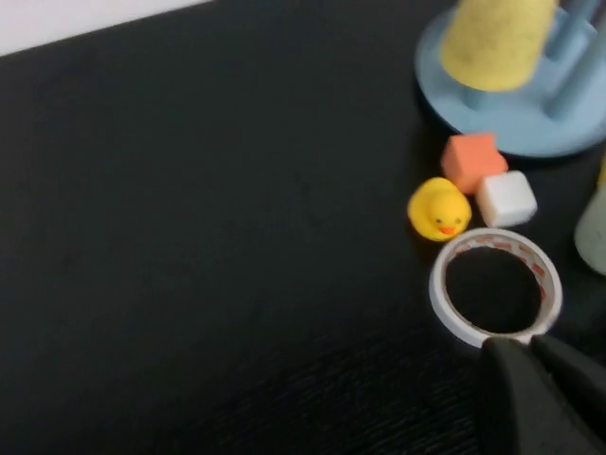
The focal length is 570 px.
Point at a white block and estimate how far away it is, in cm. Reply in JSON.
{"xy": [506, 199], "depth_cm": 46.2}
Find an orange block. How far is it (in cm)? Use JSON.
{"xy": [472, 158], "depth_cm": 47.7}
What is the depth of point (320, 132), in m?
0.528
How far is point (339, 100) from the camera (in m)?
0.548
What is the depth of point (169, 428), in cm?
40.1
